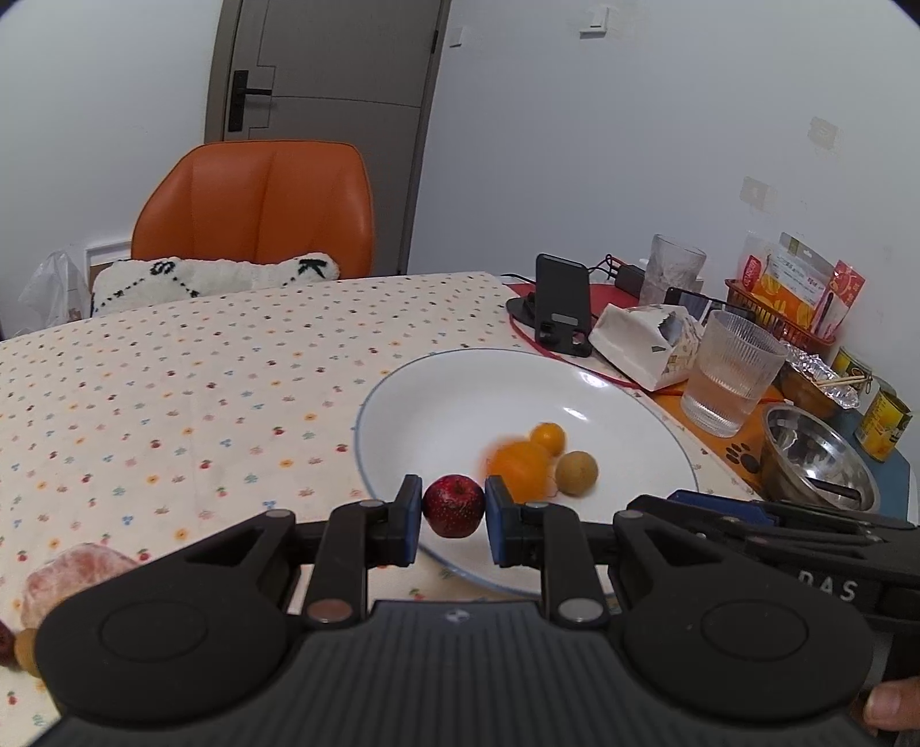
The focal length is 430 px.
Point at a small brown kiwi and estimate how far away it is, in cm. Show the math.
Position in the image: (576, 470)
Edges: (572, 496), (580, 451)
Span in the image = √((580 − 572)² + (496 − 451)²) = 46 px
Actual span ≈ 2.8 cm
Distance from the camera = focal length × actual span ÷ span in the image = 430 × 2.8 ÷ 46 = 26.2 cm
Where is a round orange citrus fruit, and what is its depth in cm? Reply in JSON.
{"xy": [522, 462], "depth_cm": 22.0}
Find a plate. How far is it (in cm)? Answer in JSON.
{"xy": [429, 421], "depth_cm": 27.7}
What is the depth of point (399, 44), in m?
1.275
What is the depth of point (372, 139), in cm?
147.6
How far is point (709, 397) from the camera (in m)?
0.349
